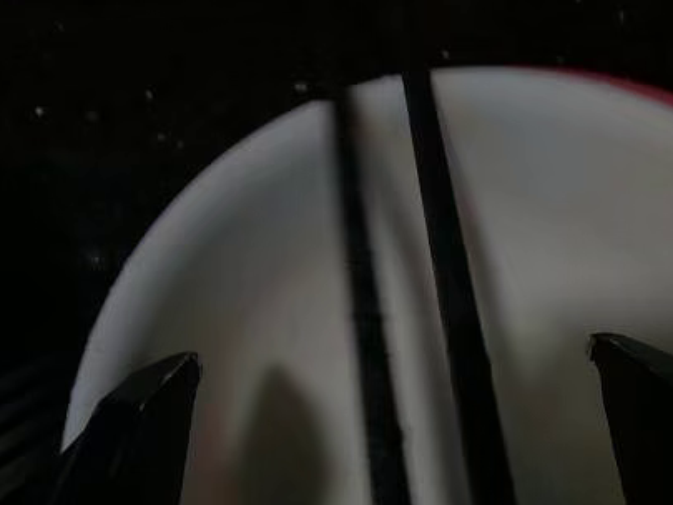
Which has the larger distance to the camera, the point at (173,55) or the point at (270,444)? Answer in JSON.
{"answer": "point at (173,55)"}
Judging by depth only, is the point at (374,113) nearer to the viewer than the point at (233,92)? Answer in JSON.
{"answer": true}
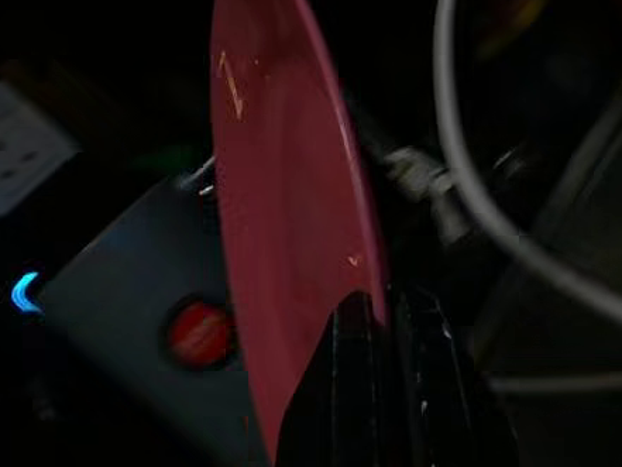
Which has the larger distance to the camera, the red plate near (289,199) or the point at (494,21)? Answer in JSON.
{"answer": "point at (494,21)"}
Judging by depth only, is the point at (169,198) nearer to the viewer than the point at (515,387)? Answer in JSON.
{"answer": true}
